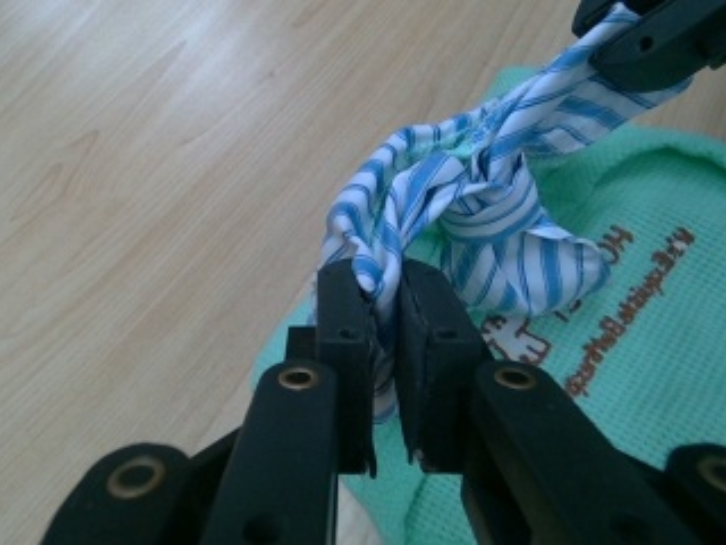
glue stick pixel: no glue stick in view
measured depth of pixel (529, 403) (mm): 64
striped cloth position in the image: (477, 205)
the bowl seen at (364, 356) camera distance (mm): bowl not found
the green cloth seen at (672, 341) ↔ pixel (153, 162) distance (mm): 228
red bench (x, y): not in the image
